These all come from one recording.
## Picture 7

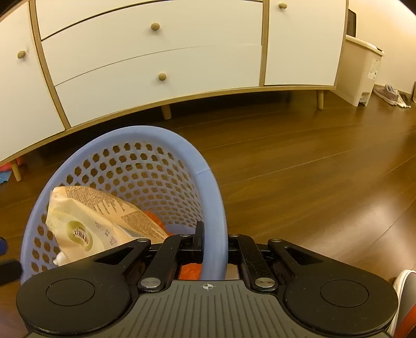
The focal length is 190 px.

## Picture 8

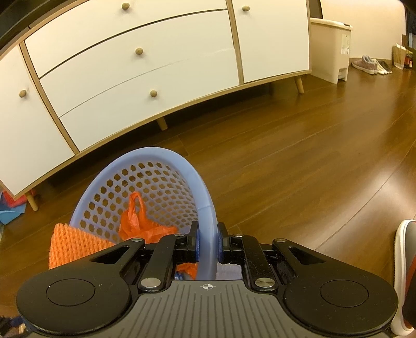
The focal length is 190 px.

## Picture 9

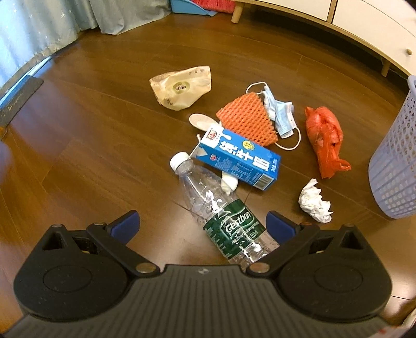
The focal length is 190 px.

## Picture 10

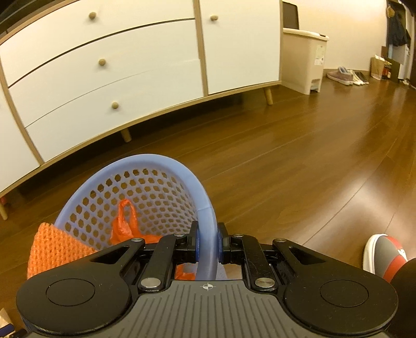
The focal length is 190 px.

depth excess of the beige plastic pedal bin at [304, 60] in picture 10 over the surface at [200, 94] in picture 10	16.7 cm
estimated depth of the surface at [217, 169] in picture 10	61.7 cm
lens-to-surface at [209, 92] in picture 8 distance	72.2 cm
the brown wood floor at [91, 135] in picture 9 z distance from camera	38.8 cm
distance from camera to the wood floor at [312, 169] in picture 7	51.5 cm
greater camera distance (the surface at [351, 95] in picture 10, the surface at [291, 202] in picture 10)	the surface at [351, 95] in picture 10
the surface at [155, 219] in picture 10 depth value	23.0 cm
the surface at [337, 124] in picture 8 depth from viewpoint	66.1 cm
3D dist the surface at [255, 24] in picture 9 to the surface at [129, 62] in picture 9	52.0 cm
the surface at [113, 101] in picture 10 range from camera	57.3 cm
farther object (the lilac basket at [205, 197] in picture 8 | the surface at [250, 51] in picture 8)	the surface at [250, 51] in picture 8
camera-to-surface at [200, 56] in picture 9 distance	50.1 cm
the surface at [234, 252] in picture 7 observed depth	8.8 cm
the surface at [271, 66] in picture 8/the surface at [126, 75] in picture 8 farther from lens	the surface at [271, 66] in picture 8
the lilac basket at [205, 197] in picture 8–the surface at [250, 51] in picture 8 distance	77.8 cm
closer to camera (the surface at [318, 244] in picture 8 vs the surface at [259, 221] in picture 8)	the surface at [318, 244] in picture 8
